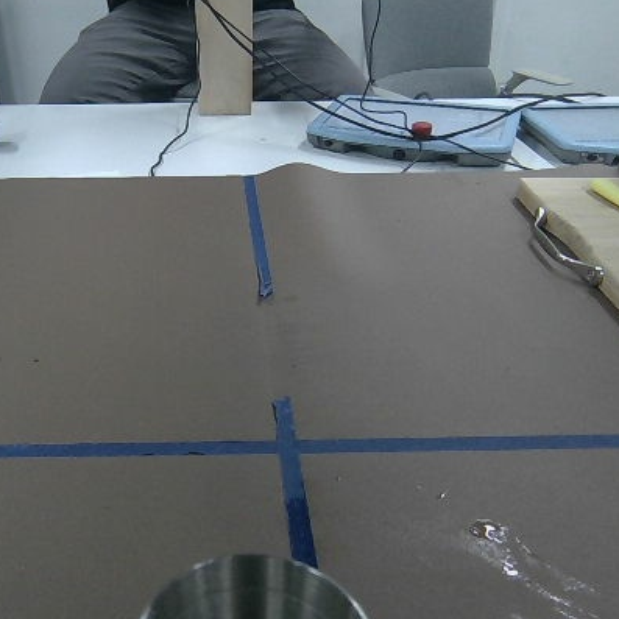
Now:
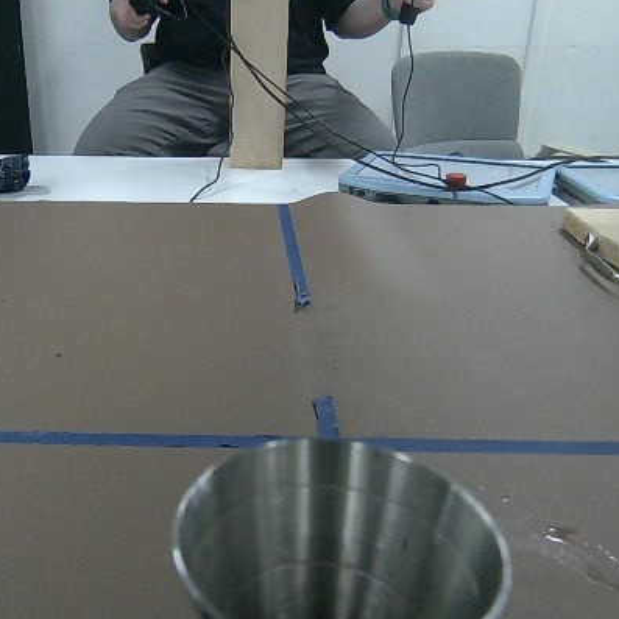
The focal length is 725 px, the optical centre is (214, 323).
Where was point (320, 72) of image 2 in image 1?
[288, 6]
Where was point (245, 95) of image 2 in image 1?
[211, 40]
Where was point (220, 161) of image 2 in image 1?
[189, 107]
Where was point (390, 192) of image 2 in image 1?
[357, 142]
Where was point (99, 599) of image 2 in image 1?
[83, 612]
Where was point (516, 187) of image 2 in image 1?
[481, 135]
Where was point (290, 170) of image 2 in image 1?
[260, 116]
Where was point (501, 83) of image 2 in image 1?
[473, 7]
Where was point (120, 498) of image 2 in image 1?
[99, 510]
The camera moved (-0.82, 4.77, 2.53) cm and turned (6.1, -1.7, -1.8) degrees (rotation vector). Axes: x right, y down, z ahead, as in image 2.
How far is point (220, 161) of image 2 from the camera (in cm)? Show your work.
Same point in image 1: (189, 107)
Lens distortion: small
With the camera's turn undone = (189, 107) rotated by (-6.1, 1.7, 1.8) degrees = (216, 189)
Disparity in y = 189 - 161 = 28 px
Pixels from centre = 189 - 323 = -134 px
Depth = (focal length × move down - pixels from centre × move ahead) / disparity = (725 × 4.77 - (-134) × 2.53) / 28 = (3458.25 - (-339.02)) / 28 = 3797.27 / 28 = 135.6 cm
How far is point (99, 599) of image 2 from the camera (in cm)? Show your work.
Same point in image 1: (83, 612)
Lens distortion: small
With the camera's turn undone = (83, 612) rotated by (-6.1, 1.7, 1.8) degrees = (89, 700)
Disparity in y = 700 - 599 = 101 px
Pixels from centre = 700 - 323 = 377 px
Depth = (focal length × move down - pixels from centre × move ahead) / disparity = (725 × 4.77 - 377 × 2.53) / 101 = (3458.25 - 953.81) / 101 = 2504.44 / 101 = 24.8 cm
